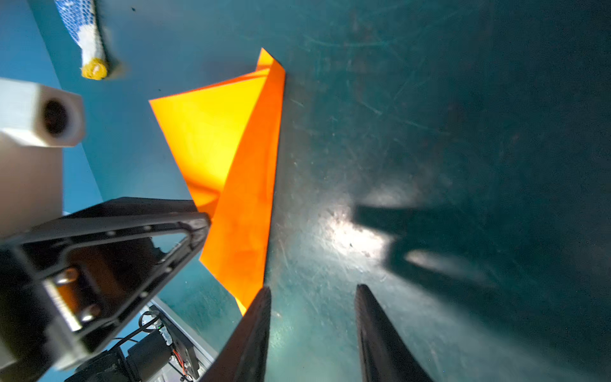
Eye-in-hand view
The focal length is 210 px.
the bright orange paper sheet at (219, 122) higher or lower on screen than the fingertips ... Higher.
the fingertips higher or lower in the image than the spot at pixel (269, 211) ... Lower.
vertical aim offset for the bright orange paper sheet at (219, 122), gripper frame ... Up by 0.06 metres.
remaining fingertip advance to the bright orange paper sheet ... 0.07 metres.
